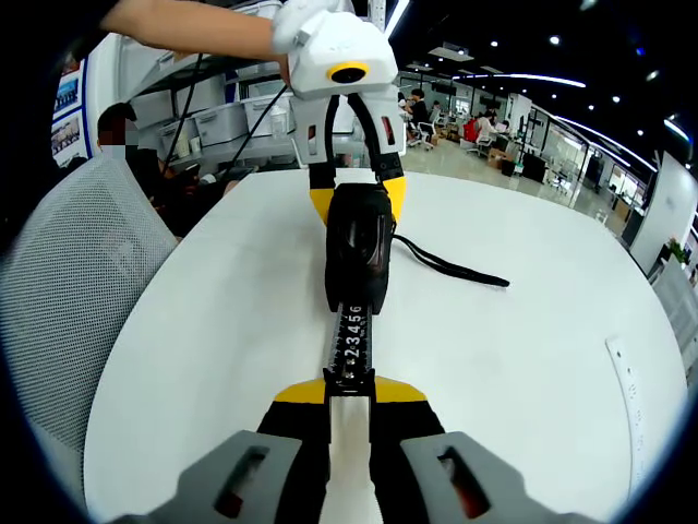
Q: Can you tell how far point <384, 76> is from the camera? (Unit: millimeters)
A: 120 mm
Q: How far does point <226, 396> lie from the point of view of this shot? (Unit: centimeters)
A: 12.7 cm
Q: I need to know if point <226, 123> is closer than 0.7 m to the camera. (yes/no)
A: no
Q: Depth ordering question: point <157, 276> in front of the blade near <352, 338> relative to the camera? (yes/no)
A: no
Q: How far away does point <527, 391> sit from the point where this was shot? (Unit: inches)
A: 5.0 in
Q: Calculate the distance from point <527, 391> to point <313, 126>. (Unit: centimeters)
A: 27.9 cm
